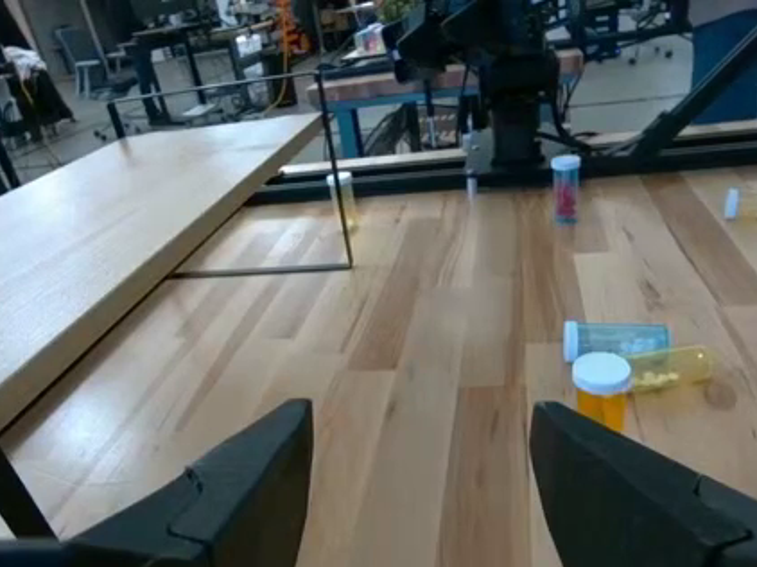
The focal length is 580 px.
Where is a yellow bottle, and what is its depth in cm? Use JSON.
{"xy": [601, 370], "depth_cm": 27.2}
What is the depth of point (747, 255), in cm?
46.4
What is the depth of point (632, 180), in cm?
64.3
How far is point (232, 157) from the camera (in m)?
0.395
